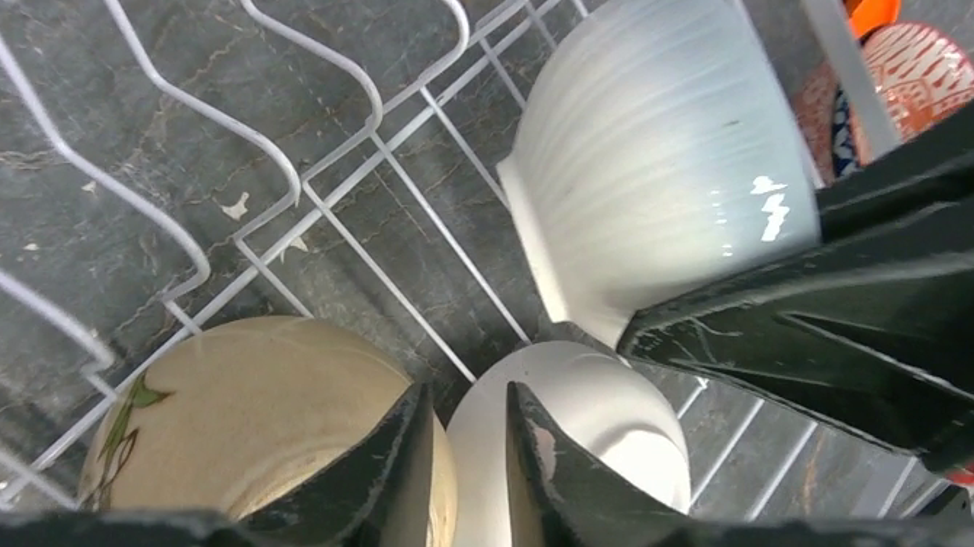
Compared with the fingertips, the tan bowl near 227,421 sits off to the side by 6.0 centimetres to the left.
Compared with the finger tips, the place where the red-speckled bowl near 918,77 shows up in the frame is higher.
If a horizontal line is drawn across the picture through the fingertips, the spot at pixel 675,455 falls below it.
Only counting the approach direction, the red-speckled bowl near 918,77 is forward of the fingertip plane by 23.7 centimetres.
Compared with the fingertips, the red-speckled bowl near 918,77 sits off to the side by 24.7 centimetres to the right.
